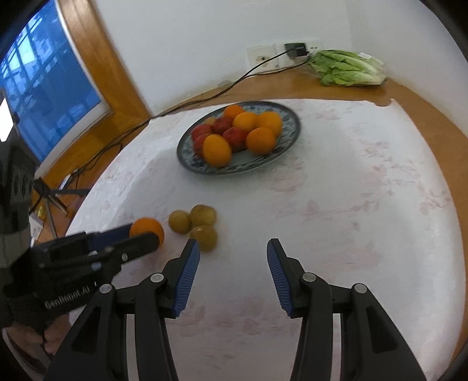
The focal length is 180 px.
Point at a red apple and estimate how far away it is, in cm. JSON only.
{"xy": [236, 137], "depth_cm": 20.3}
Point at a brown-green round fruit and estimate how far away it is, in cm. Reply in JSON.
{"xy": [205, 234], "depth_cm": 14.7}
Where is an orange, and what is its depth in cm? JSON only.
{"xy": [260, 142], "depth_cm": 18.8}
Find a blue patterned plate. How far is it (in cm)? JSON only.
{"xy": [242, 161], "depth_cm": 20.9}
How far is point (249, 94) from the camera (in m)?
0.365
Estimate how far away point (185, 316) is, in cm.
12.6
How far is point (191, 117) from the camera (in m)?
0.359
